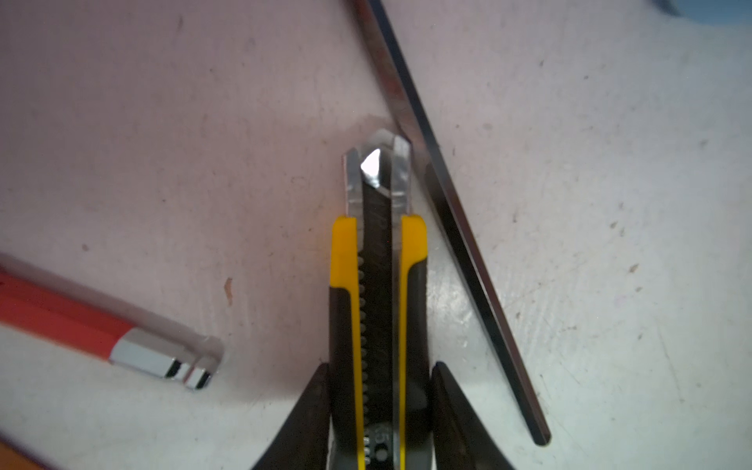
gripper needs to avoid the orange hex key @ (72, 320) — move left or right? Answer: Right
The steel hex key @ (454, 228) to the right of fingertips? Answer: Yes
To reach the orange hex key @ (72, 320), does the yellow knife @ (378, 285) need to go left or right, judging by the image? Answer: Left
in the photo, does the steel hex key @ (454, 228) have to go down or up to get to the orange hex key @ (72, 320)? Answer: Down
